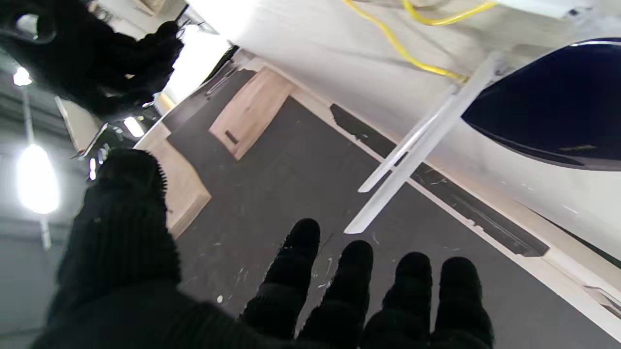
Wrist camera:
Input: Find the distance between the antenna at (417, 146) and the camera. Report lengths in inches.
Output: Around 9 inches
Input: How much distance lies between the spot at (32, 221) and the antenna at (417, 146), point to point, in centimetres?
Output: Around 334 centimetres
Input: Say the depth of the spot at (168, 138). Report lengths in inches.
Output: Around 44 inches
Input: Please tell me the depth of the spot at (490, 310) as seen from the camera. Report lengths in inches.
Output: Around 20 inches
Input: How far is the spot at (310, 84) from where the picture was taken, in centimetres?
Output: Around 73 centimetres
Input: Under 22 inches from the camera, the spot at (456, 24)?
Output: Yes
